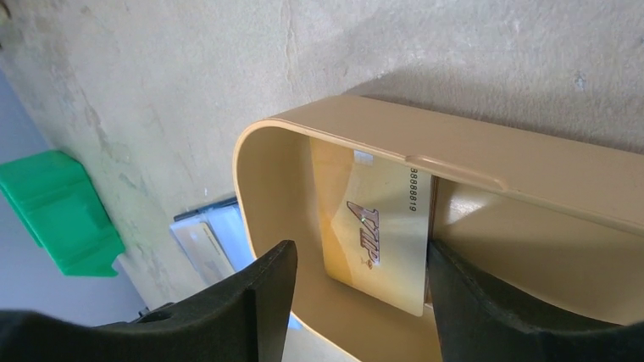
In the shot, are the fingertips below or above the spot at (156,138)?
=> below
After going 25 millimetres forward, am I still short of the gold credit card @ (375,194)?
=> nope
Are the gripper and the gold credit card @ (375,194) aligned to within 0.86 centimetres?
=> nope
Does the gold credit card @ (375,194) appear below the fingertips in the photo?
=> nope
